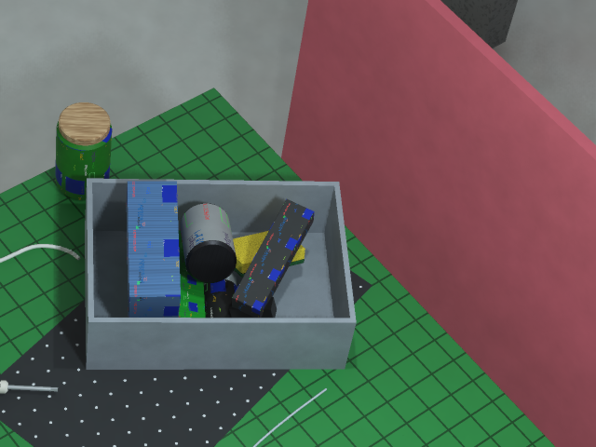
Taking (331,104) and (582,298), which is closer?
(582,298)

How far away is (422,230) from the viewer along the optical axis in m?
3.016

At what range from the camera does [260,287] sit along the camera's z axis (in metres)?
2.565

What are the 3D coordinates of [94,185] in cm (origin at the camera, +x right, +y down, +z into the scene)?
(-30.2, -5.6, 265.4)

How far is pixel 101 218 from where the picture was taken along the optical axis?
2.717 meters

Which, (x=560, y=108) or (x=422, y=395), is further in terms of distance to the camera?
(x=560, y=108)

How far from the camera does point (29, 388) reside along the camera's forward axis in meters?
2.541

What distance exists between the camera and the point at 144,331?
8.272 feet

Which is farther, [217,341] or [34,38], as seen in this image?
[34,38]

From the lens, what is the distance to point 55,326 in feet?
8.618

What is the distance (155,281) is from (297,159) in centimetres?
78.7

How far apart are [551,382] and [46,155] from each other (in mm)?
1555

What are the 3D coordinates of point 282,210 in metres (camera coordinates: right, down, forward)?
(-0.023, -0.018, 2.617)

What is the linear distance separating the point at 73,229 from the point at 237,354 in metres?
0.350

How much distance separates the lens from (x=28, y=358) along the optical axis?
2.586m

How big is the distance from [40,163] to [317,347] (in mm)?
1587

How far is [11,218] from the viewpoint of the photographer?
2740mm

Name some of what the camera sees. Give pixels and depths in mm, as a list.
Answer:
- box [153, 250]: 2545 mm
